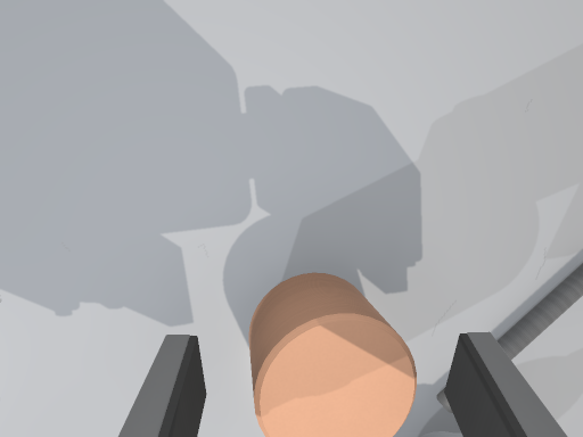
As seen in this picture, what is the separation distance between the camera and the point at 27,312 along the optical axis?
11.5cm

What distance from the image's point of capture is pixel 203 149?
0.377ft

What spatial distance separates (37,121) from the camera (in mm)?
107

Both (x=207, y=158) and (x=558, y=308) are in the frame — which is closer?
(x=207, y=158)

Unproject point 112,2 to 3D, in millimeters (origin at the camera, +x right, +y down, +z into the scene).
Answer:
(-50, -60, 105)

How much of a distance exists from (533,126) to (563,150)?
15 millimetres

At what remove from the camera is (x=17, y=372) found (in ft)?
0.39

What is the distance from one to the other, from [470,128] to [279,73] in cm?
6.7

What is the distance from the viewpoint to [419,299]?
135 millimetres

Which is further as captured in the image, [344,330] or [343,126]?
[343,126]

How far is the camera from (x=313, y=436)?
0.319ft

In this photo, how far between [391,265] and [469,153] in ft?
0.15

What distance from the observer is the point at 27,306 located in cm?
11.5

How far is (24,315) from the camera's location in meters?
0.12

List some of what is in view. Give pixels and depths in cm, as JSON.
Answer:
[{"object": "cylinder", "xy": [327, 362], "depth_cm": 9.4}]

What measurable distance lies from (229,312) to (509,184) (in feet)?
0.35

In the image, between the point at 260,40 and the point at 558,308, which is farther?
the point at 558,308

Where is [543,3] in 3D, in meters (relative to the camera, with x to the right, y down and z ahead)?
(0.083, -0.070, 0.123)
